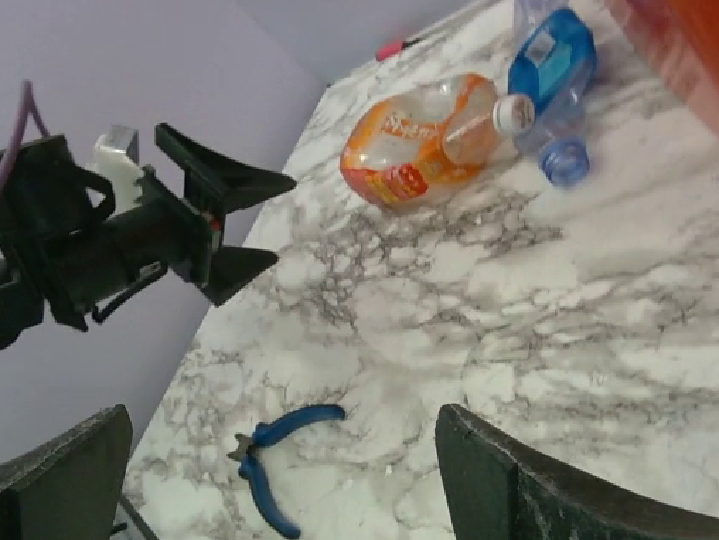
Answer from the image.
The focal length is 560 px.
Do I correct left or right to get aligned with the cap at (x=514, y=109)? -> To line up with the cap at (x=514, y=109), the gripper must shift right.
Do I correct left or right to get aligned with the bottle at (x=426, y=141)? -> To line up with the bottle at (x=426, y=141), the gripper must shift right.
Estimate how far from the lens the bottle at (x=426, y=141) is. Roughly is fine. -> Seen from the camera, the bottle at (x=426, y=141) lies at a depth of 480mm.
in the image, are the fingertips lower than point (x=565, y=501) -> No.
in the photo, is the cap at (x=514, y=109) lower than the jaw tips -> No.
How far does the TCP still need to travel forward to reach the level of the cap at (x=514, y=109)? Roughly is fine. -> The approach-axis offset between the TCP and the cap at (x=514, y=109) is 335mm.
